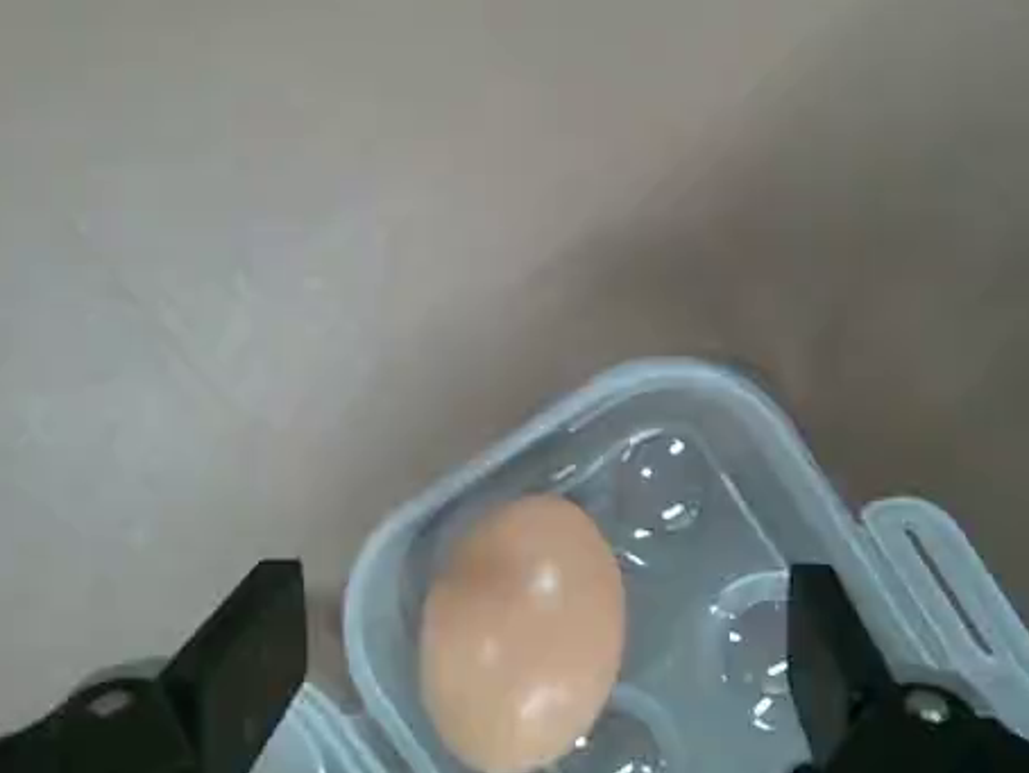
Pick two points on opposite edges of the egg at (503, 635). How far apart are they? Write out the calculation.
True span ≈ 4.3 cm
Endpoints: (420, 635), (624, 635)
Span in the image = 624 - 420 = 204 px
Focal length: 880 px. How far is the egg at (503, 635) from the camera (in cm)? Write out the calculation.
Depth = focal length × true span / span in the image = 880 × 4.3 / 204 = 18.5 cm
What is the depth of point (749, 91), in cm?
20.7
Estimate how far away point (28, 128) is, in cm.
20.5
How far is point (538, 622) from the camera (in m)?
0.176
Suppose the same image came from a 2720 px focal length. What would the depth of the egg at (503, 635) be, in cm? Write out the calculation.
Depth = focal length × true span / span in the image = 2720 × 4.3 / 204 = 57.3 cm
